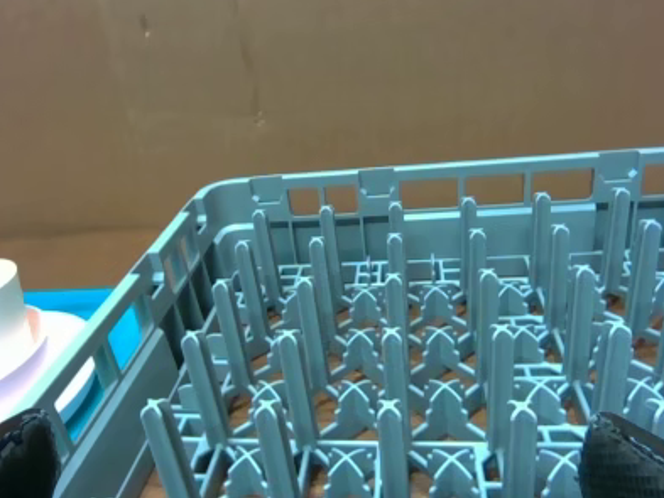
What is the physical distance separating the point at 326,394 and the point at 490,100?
0.339 metres

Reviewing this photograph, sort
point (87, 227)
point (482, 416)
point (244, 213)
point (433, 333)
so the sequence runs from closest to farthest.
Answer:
point (482, 416), point (433, 333), point (244, 213), point (87, 227)

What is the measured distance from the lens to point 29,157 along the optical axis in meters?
0.637

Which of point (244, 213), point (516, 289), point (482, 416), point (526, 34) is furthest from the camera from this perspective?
point (526, 34)

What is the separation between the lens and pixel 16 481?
8.2 centimetres

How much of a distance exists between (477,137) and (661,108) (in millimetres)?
171

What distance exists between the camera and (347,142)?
0.579 meters

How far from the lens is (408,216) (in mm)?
457

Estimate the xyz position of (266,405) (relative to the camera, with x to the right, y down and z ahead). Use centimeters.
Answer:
(-2.8, 6.7, 23.3)

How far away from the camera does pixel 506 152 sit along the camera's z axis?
22.15 inches

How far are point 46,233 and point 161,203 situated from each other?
171mm

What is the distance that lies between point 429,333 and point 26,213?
0.552 metres

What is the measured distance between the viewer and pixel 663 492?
75mm

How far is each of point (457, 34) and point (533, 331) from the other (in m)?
0.292

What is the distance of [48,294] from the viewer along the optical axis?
537 millimetres

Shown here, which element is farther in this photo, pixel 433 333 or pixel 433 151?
pixel 433 151

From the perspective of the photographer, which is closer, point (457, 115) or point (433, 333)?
point (433, 333)

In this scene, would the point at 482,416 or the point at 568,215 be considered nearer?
the point at 482,416

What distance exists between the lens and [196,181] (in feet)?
2.042

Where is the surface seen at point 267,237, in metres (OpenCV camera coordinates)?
(-0.054, -0.010, 0.461)

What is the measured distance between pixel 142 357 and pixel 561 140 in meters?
0.444

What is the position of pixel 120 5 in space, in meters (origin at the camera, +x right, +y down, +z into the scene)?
(-0.213, -0.246, 0.541)

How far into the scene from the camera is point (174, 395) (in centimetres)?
36.2
